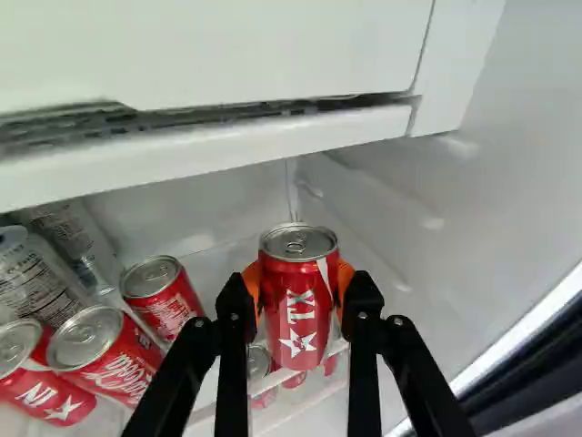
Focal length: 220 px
[INFO] sensor-to-point <436, 413> distance: 8 cm
[INFO] point <250, 293> depth estimate: 15 cm
[INFO] point <337, 277> observed depth: 16 cm
[INFO] straight-line distance point <337, 277> to point <166, 410>: 12 cm
[INFO] point <346, 333> vs point <352, 362> nearer: Point <352, 362>
[INFO] true distance point <250, 293> to point <436, 413>: 11 cm
[INFO] point <178, 381> camera depth: 9 cm
